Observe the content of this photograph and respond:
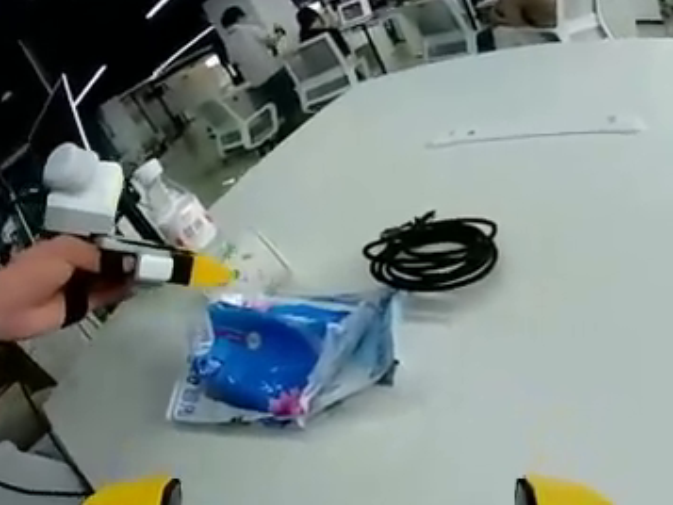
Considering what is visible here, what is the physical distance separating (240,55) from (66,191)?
382.5 cm

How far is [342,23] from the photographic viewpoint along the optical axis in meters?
3.295

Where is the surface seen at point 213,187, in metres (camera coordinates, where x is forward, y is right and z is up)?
(3.836, -1.214, 0.672)

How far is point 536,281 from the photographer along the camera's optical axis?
10.49 inches

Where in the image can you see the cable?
(436, 251)

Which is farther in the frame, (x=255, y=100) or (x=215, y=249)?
(x=255, y=100)

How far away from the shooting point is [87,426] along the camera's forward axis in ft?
1.218

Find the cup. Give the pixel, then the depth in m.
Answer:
[257,264], 0.388 m

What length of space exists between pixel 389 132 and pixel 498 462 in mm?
577

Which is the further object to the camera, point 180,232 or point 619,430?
point 180,232

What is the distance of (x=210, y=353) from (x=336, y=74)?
2909 millimetres

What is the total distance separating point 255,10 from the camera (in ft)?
13.360

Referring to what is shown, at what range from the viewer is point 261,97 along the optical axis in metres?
3.399

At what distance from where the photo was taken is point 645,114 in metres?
0.384

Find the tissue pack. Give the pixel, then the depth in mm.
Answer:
(291, 358), 280 mm

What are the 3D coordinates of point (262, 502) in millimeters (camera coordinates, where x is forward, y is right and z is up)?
(216, -48, -158)

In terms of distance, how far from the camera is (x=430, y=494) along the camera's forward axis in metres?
0.179

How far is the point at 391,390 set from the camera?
0.249 meters

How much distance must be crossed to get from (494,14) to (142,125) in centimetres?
436.6

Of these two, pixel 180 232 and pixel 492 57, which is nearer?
pixel 180 232
